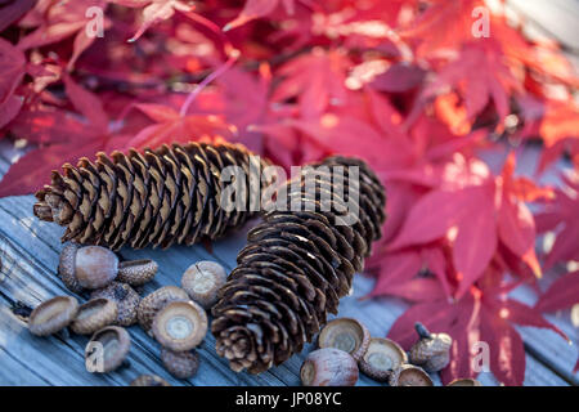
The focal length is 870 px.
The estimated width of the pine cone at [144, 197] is 3.7 cm.
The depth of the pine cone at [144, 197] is 33.6 cm.
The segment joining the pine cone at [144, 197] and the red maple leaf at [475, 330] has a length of 15.3 cm.
